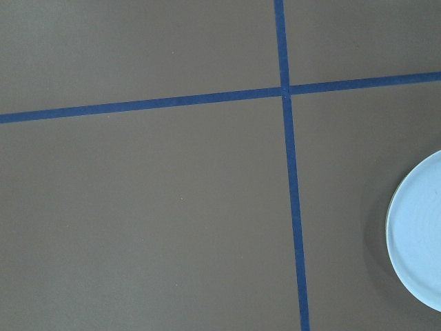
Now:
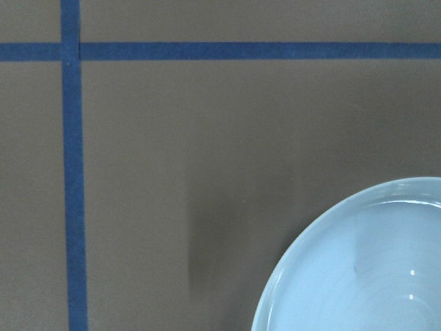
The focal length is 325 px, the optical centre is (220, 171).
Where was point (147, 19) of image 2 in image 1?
[322, 71]
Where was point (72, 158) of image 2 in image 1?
[289, 143]
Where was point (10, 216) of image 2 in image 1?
[261, 172]
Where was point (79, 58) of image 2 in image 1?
[290, 93]
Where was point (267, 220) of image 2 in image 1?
[388, 168]
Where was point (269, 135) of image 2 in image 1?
[388, 124]
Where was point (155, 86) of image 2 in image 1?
[328, 104]
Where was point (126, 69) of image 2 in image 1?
[313, 97]
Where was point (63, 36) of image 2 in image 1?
[281, 83]
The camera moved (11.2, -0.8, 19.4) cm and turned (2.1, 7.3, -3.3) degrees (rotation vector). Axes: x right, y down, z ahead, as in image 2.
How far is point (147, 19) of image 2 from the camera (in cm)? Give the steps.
In image 1: (322, 71)
Lens distortion: small
Without the rotation = (322, 71) rotated by (-2.1, -7.3, 3.3) degrees = (282, 91)
Shift in x = 282 - 147 = 135 px
Pixels from centre = 282 - 220 = 62 px
Depth = (focal length * move right - pixels from centre * move ahead) / shift = (325 * 11.2 - 62 * 19.4) / 135 = (3640 - 1202.8) / 135 = 2437.2 / 135 = 18.1 cm
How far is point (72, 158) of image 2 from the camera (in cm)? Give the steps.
In image 1: (289, 143)
Lens distortion: small
Without the rotation = (289, 143) rotated by (-2.1, -7.3, 3.3) degrees = (248, 158)
Shift in x = 248 - 72 = 176 px
Pixels from centre = 248 - 220 = 28 px
Depth = (focal length * move right - pixels from centre * move ahead) / shift = (325 * 11.2 - 28 * 19.4) / 176 = (3640 - 543.2) / 176 = 3096.8 / 176 = 17.6 cm
